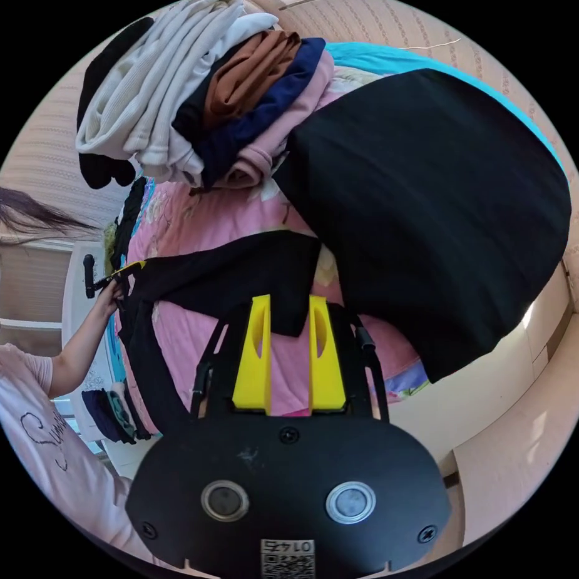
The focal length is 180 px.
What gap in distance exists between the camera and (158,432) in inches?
19.62

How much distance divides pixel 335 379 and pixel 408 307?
72 mm

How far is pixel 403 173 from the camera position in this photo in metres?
0.10

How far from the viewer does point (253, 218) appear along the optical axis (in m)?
0.24

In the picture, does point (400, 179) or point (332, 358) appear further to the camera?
point (400, 179)

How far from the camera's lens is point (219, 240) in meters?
0.27

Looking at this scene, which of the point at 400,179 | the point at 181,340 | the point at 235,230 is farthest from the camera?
the point at 181,340

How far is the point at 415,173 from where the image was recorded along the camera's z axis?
0.10 metres

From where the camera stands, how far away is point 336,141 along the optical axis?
0.12m

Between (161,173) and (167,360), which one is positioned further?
(167,360)

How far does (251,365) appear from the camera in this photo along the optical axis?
71mm

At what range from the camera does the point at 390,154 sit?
0.357 feet

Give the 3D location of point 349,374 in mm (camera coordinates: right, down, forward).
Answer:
(25, 35, 67)

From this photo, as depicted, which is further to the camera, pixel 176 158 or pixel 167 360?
pixel 167 360

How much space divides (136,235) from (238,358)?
88.4cm

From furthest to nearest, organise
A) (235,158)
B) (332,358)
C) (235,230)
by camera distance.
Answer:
1. (235,230)
2. (235,158)
3. (332,358)

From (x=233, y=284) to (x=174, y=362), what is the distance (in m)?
0.27

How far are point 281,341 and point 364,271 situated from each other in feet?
0.44

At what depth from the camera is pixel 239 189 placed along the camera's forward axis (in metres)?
0.26

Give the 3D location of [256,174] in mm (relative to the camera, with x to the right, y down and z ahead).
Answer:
(-42, -147, 197)

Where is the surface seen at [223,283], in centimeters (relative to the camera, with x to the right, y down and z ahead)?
(-9.8, -1.0, 25.2)

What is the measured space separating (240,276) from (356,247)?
0.545 feet

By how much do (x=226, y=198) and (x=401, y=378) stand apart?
36.2 centimetres
